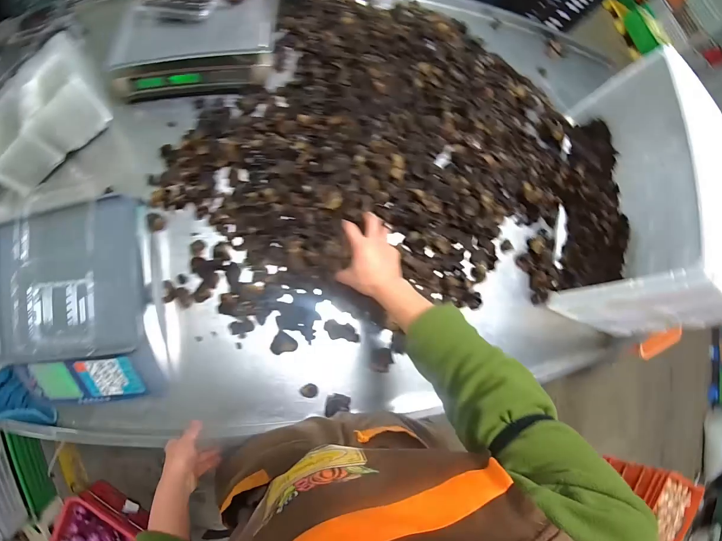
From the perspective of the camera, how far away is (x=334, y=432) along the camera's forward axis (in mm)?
458

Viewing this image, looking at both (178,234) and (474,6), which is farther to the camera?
(474,6)

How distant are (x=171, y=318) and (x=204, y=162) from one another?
306mm

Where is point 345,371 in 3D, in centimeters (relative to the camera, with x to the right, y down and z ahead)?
(-2.8, 18.5, 65.0)

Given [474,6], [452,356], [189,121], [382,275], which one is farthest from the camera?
[474,6]

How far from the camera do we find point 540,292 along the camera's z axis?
30.37 inches

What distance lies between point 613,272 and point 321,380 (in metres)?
0.643

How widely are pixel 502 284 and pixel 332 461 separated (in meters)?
0.578

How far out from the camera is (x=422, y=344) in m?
0.474

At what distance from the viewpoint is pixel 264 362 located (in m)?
0.607

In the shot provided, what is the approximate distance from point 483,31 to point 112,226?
109.8 cm

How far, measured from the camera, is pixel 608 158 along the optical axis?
0.808 m

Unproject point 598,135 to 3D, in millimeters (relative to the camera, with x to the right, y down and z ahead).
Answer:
(669, -377, 815)

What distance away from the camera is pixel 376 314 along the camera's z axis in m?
0.674

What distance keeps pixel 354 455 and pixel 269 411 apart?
0.354 meters

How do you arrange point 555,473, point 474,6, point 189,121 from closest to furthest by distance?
point 555,473, point 189,121, point 474,6

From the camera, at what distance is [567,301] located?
2.326 feet

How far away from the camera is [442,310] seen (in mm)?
476

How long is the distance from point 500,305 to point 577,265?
21.4 centimetres

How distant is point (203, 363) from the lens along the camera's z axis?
0.597m

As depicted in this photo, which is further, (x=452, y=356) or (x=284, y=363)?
(x=284, y=363)

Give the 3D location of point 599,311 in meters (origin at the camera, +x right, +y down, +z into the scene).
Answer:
(0.528, 0.098, 0.682)

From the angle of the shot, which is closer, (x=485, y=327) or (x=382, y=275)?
(x=382, y=275)
